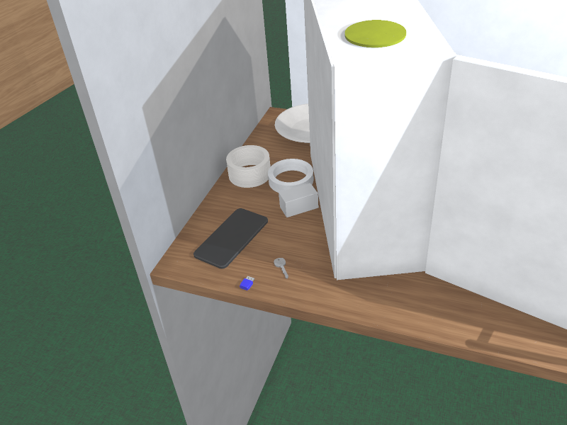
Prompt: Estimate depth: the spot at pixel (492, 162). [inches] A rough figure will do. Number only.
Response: 33

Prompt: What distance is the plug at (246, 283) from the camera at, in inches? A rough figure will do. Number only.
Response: 41

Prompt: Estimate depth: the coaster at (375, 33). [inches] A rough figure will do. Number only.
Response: 33

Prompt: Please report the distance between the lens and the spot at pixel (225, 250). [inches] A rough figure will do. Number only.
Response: 44

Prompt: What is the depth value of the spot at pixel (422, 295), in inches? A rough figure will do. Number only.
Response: 40

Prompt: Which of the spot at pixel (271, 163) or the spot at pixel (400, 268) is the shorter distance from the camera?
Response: spot at pixel (400, 268)

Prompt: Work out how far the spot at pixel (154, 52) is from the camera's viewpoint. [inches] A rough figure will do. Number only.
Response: 39

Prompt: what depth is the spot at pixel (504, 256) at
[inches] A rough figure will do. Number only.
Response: 36

